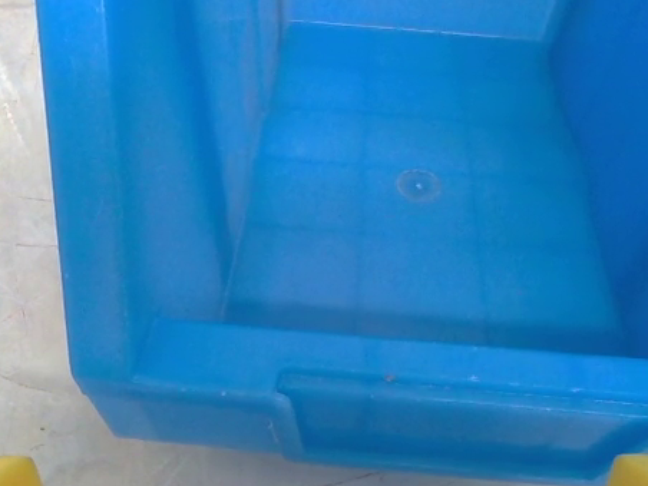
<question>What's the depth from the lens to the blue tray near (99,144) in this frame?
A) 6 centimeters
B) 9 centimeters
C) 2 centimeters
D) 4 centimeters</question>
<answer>B)</answer>
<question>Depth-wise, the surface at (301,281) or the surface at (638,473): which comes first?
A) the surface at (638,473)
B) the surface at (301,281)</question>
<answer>A)</answer>
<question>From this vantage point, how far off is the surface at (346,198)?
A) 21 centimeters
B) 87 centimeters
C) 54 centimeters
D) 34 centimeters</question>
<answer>A)</answer>
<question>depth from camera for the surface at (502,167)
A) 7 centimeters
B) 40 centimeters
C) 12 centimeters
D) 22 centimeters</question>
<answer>D)</answer>
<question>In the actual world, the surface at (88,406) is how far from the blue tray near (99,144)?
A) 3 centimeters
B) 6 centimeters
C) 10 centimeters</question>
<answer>C)</answer>
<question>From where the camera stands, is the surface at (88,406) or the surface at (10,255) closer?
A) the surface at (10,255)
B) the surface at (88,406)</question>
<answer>B)</answer>
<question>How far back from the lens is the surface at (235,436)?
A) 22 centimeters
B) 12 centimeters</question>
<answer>B)</answer>
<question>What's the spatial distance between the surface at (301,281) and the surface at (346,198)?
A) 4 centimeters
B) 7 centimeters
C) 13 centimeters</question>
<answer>A)</answer>
